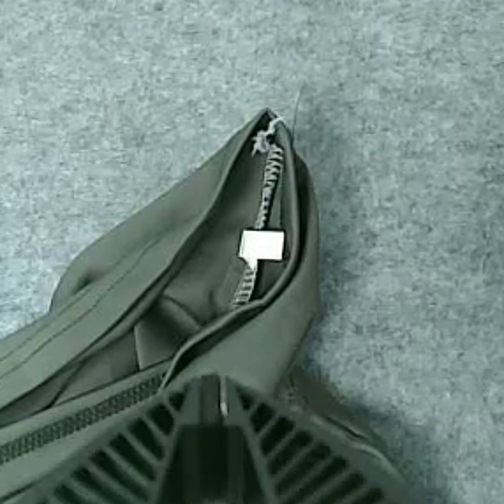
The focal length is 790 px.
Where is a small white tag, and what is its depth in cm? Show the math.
Location: (258, 244)
Edge pixels: (240, 248), (283, 251)
Apparent span = sqrt((283 - 240)^2 + (251 - 248)^2) = 43 px
Physical span: about 1.5 cm
Distance = focal length * physical span / apparent span = 790 * 1.5 / 43 = 27.6 cm
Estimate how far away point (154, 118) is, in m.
0.35
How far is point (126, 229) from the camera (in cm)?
30.5
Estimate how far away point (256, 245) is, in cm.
28.6
